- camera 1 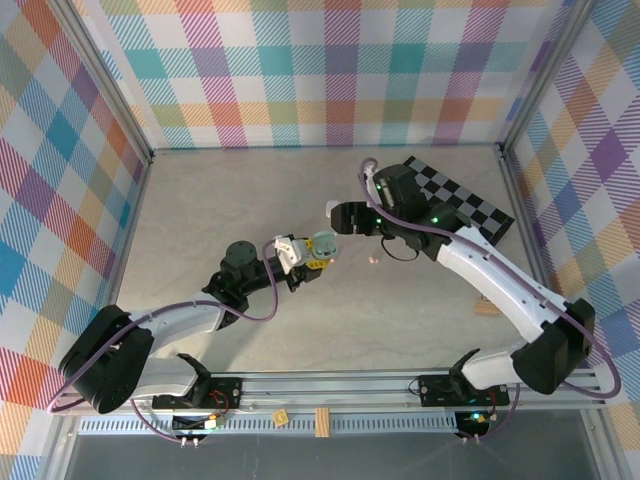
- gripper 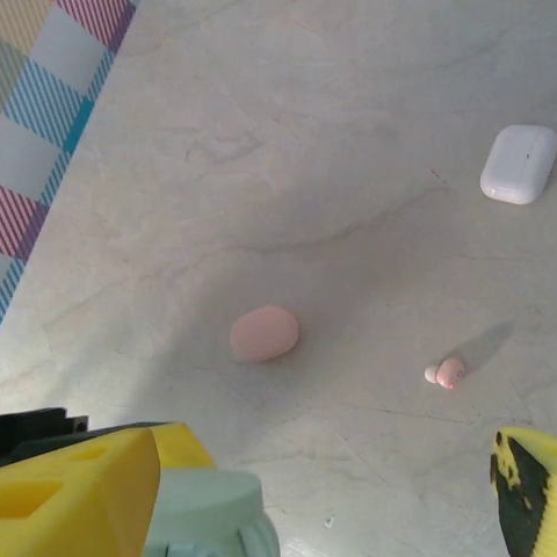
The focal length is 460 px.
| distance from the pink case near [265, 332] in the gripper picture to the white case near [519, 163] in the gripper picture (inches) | 9 |
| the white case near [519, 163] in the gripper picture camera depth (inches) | 13 |
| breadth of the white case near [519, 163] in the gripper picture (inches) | 2 |
